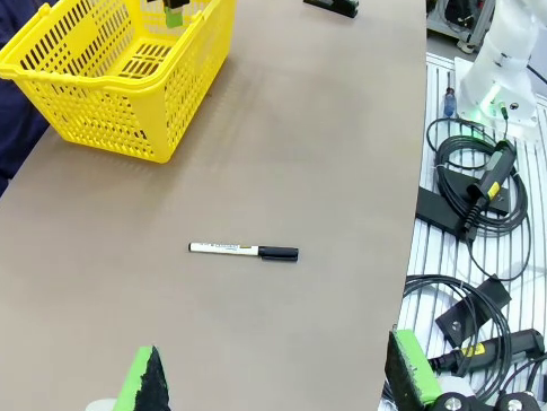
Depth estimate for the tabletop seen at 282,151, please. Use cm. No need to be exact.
roughly 60 centimeters

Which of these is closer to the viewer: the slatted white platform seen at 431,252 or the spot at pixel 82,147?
the spot at pixel 82,147

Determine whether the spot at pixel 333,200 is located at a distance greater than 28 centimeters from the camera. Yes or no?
yes

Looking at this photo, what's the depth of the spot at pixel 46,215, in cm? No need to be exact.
roughly 52 centimeters

